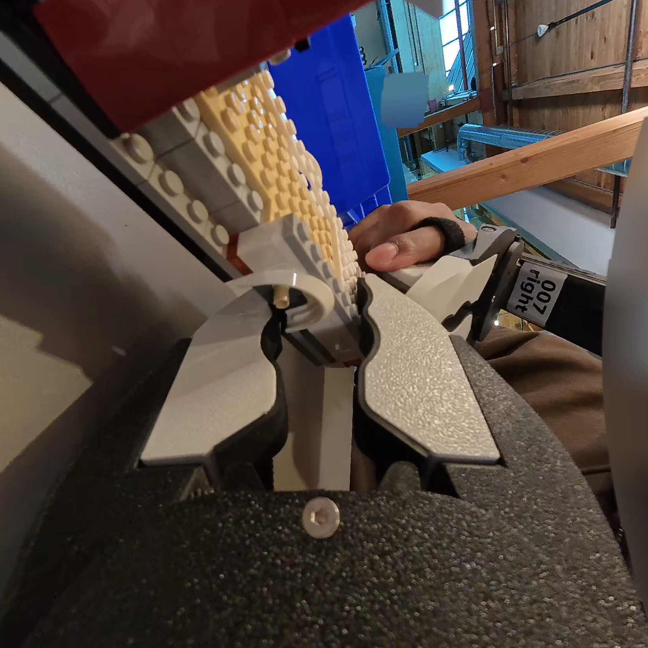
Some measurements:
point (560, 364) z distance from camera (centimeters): 35.6
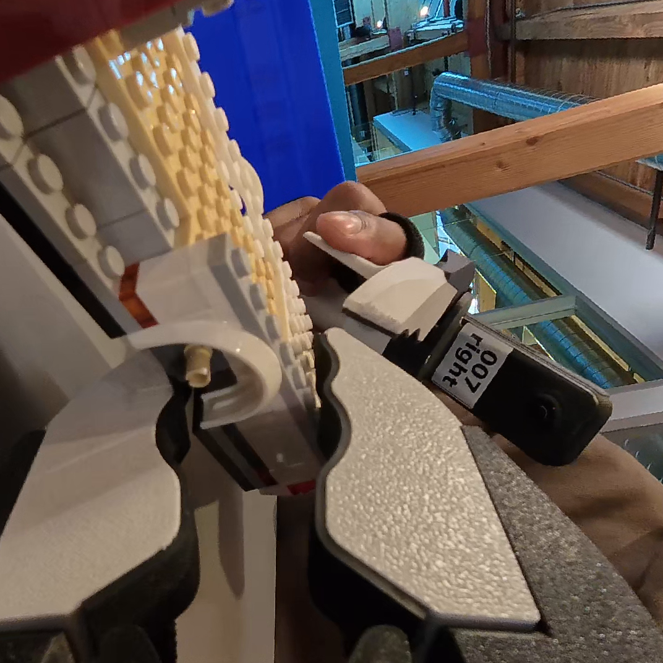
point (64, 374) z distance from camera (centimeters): 13.5
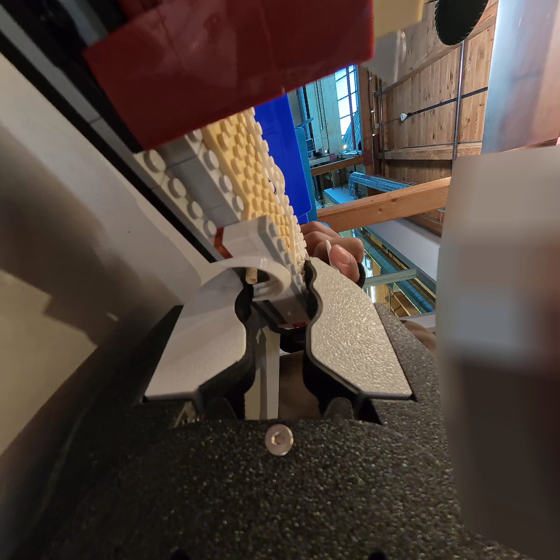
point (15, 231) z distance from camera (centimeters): 6.7
